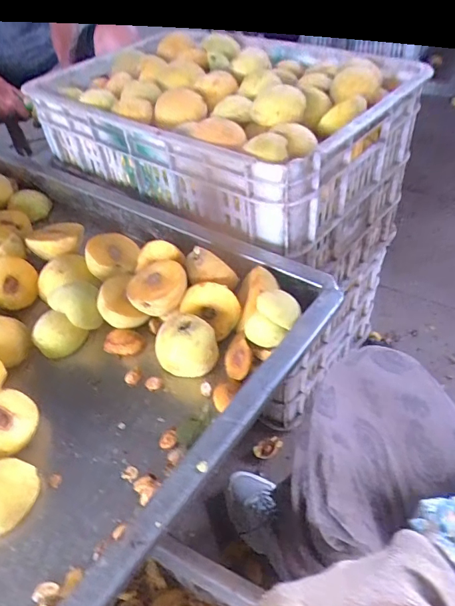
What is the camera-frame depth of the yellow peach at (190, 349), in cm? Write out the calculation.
Edge pixels: (186, 314), (186, 378)
True size parallel to the image plane ≈ 6.6 cm
Size in the image = 378 - 314 = 64 px
Focal length ≈ 460 px
Depth = focal length × true size / size in the image = 460 × 6.6 / 64 = 47.4 cm
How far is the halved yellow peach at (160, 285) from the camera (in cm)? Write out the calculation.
Edge pixels: (126, 289), (186, 289)
True size parallel to the image plane ≈ 6.6 cm
Size in the image = 186 - 126 = 60 px
Depth = focal length × true size / size in the image = 460 × 6.6 / 60 = 50.6 cm
